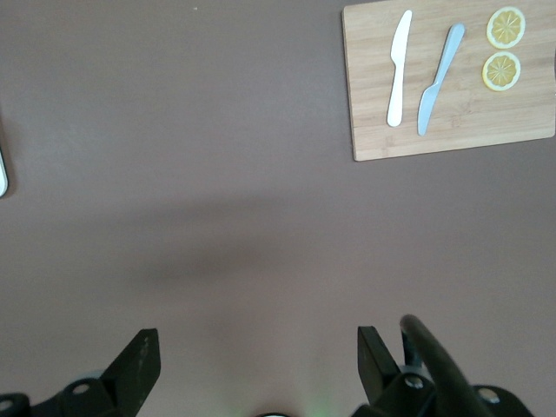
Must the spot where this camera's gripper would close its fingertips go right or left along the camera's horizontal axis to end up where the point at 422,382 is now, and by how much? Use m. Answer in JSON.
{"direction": "right", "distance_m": 0.054}

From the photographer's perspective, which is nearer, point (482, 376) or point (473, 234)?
point (473, 234)

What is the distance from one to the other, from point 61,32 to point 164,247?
386mm

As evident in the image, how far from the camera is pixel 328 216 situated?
0.588 meters

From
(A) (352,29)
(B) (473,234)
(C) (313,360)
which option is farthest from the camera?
(C) (313,360)

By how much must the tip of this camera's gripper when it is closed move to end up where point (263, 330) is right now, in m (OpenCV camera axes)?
(-0.020, 0.167, 0.465)

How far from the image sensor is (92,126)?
1.844 feet

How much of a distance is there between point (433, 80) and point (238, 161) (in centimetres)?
33.9

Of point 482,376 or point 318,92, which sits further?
point 482,376

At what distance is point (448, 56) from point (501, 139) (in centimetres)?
16.3

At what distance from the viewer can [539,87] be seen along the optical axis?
1.749 feet

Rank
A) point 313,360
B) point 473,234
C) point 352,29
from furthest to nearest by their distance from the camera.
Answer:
point 313,360 > point 473,234 > point 352,29

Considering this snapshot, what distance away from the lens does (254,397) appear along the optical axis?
658mm

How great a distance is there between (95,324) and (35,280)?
0.448 feet

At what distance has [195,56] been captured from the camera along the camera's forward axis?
0.540m

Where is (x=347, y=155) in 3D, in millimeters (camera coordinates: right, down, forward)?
(115, -92, 568)

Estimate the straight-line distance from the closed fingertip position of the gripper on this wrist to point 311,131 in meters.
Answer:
0.445

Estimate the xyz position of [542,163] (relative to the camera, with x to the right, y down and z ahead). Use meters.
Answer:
(0.447, -0.079, 0.567)

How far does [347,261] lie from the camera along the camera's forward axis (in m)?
0.603

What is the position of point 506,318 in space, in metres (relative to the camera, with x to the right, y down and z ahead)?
(0.421, 0.203, 0.621)

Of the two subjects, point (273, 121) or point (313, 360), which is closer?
point (273, 121)

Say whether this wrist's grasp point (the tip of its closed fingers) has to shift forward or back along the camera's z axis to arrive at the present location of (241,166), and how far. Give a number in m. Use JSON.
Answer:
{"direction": "forward", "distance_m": 0.409}

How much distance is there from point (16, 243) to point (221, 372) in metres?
0.445

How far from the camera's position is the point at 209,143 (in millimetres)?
566

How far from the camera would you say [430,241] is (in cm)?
59.5

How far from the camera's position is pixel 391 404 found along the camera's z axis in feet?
0.308

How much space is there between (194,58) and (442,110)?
41.0cm
